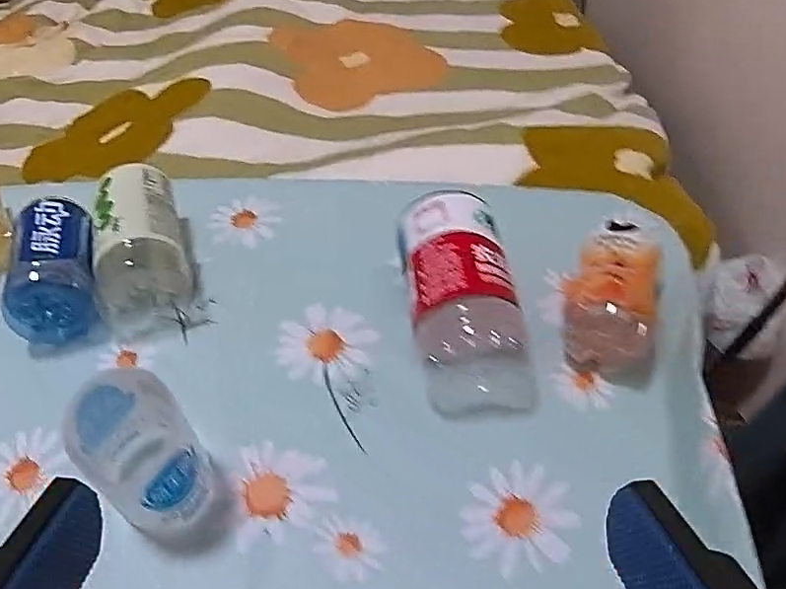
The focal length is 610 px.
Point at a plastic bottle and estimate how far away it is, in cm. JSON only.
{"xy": [470, 334], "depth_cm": 32.9}
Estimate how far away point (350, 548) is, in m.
0.299
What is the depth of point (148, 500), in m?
0.263
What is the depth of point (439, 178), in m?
0.624
